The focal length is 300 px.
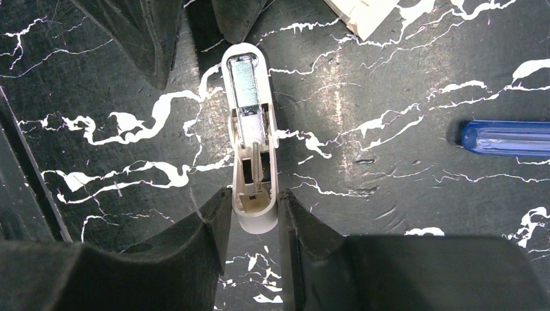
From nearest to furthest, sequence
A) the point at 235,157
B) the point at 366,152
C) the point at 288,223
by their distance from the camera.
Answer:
the point at 288,223, the point at 235,157, the point at 366,152

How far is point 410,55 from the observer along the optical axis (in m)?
0.184

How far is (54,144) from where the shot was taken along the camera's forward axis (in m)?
0.209

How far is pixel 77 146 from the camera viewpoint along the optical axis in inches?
8.23

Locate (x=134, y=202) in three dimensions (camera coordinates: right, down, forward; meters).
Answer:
(-0.104, 0.035, 0.218)

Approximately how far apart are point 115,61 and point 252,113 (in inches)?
3.92

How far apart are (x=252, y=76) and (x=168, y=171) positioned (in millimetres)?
92

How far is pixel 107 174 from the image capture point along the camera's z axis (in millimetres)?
213

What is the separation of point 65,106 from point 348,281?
230 millimetres

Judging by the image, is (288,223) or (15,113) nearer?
(288,223)

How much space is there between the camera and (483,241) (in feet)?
0.113

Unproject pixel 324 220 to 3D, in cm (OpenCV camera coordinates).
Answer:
(3.5, 4.7, 21.4)

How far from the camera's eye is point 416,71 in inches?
7.35

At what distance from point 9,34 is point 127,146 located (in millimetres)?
104

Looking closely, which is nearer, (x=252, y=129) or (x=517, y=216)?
(x=252, y=129)

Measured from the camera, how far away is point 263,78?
18.6 centimetres

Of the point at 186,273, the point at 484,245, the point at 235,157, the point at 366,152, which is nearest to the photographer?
the point at 484,245

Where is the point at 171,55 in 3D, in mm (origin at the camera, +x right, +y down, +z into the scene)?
(-42, -41, 121)

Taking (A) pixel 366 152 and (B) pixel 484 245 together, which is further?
(A) pixel 366 152

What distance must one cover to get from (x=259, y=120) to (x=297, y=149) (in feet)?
0.124

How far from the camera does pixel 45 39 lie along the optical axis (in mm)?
192

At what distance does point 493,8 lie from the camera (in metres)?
0.176

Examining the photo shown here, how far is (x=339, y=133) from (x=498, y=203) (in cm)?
12.1
